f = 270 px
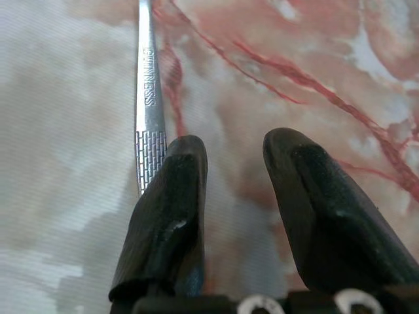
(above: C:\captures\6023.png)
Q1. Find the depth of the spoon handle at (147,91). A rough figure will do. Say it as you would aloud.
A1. eleven centimetres

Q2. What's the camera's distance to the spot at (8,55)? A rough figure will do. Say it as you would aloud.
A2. ten centimetres

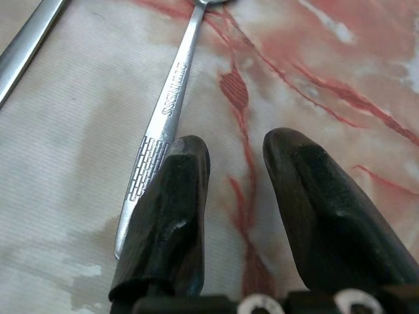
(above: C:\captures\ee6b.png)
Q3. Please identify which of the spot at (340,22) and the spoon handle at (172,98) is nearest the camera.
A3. the spoon handle at (172,98)

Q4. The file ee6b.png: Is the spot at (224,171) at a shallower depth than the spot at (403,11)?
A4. yes

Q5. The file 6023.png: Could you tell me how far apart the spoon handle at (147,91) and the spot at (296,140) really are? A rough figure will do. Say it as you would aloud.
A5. six centimetres

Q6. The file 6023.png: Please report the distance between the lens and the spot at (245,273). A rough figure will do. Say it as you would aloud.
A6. ten centimetres

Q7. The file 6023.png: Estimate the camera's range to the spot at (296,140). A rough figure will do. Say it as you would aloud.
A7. nine centimetres

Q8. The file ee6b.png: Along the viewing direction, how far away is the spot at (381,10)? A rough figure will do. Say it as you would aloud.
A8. eighteen centimetres

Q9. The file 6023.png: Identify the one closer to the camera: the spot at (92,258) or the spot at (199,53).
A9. the spot at (92,258)

